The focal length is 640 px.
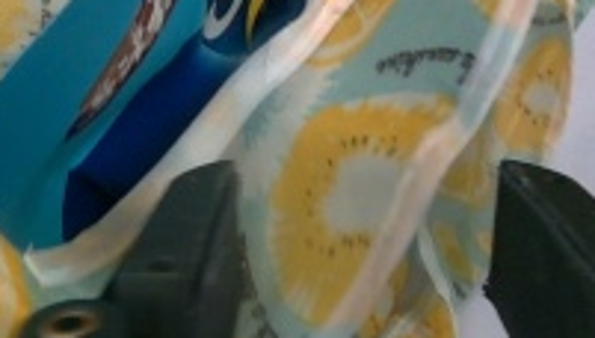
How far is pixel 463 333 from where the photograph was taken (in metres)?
0.307

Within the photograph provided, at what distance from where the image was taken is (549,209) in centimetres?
8.7

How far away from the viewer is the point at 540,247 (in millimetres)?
86

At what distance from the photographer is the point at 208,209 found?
9.0 cm

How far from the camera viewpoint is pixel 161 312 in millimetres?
72

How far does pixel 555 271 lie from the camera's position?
0.270ft

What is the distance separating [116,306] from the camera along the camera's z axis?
0.236ft

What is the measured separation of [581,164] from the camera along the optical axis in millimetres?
350

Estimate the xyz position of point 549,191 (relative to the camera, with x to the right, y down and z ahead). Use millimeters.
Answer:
(37, 3, 93)

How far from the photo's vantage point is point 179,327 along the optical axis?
2.83 inches
